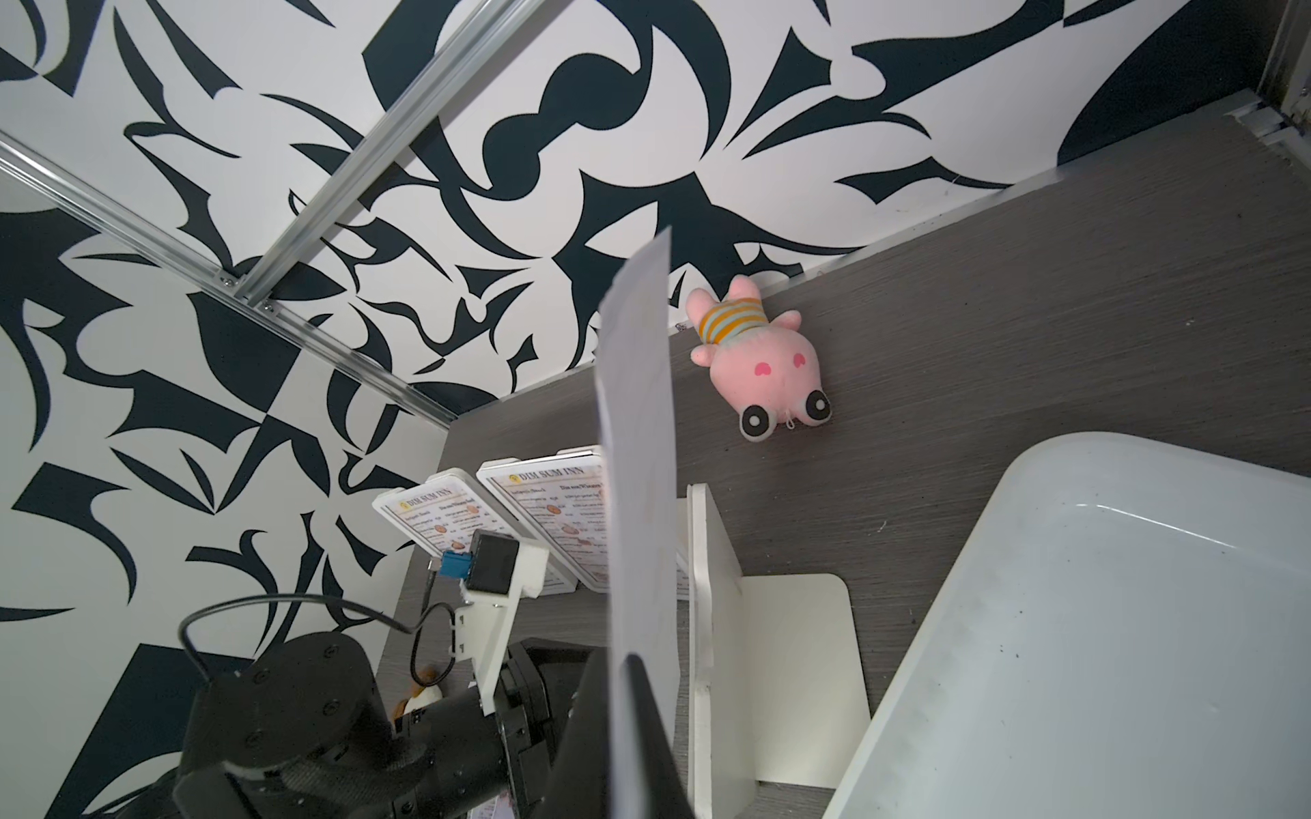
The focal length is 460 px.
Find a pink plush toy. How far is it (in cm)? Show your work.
Location: (762, 362)
Opposite edges: (710, 373), (806, 340)
Apparent size = sqrt((806 - 710)^2 + (373 - 340)^2) = 102 px
True size ≈ 10.4 cm
Distance = focal length * true size / apparent size = 460 * 10.4 / 102 = 46.9 cm
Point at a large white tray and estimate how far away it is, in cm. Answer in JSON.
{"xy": [1103, 678], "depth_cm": 29.3}
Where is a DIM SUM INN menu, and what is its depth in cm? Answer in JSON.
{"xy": [553, 490], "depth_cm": 41.5}
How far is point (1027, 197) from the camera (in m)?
0.472
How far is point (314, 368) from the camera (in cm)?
83.4
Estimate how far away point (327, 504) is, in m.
0.803
